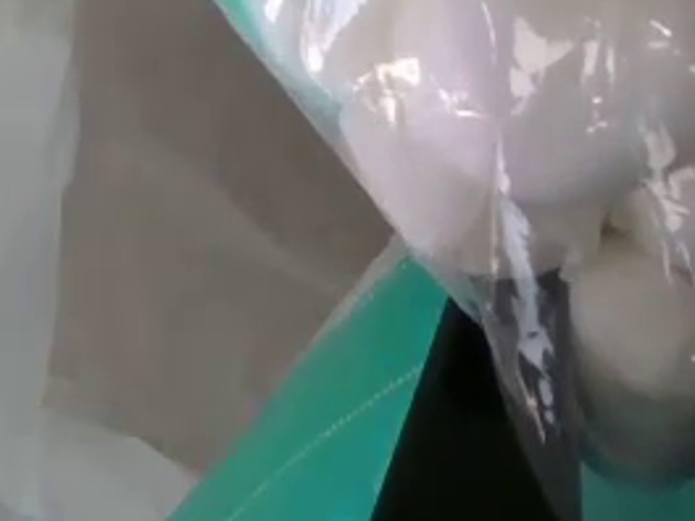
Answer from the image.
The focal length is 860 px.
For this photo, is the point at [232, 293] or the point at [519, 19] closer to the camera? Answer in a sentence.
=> Measured from the camera, the closer of the point at [232, 293] and the point at [519, 19] is the point at [519, 19].
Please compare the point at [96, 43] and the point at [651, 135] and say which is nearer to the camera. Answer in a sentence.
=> Checking the point at [96, 43] against the point at [651, 135], the one with less depth is the point at [651, 135].
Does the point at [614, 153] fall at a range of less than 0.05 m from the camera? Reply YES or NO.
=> NO
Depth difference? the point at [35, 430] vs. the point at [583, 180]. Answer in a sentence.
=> The extra depth of the point at [35, 430] over the point at [583, 180] is 0.151 m.
